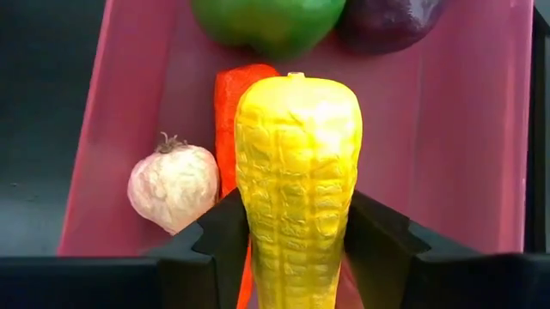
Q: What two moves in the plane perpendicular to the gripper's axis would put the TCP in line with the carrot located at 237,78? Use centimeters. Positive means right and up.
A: (-2.9, +4.2)
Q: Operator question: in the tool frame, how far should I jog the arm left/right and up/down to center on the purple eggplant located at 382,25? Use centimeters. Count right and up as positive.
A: (+4.5, +6.7)
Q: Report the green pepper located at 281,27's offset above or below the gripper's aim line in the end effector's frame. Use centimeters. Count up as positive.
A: +6.5
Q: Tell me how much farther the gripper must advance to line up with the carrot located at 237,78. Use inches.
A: 1.9
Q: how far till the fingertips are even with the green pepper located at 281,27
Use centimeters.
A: 3.7
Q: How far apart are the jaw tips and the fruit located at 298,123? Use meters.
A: 0.045
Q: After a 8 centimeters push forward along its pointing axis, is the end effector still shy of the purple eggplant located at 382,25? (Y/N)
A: N.
